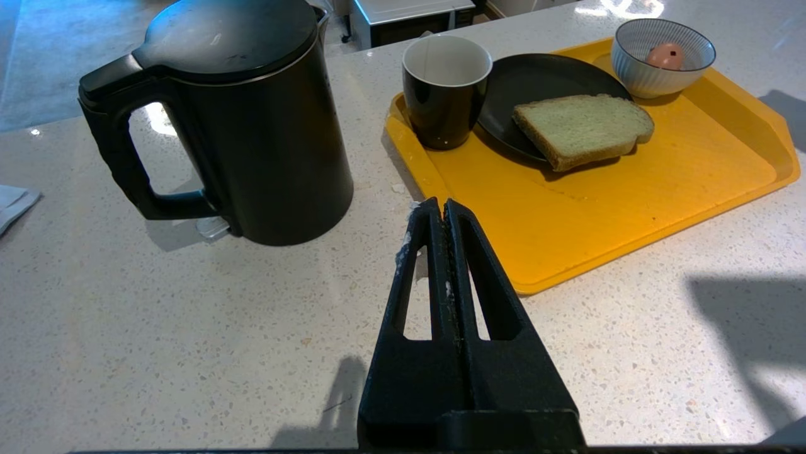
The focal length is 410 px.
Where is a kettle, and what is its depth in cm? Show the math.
Position in the image: (252, 120)
Endpoints: (96, 143), (334, 107)
Size in pixels = √((334 − 96)² + (143 − 107)²) = 241 px
Actual size ≈ 16.7 cm
Depth = focal length × actual size ÷ size in pixels = 410 × 16.7 ÷ 241 = 28.4 cm
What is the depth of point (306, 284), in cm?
37.7
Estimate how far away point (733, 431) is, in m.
0.312
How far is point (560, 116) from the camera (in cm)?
46.6
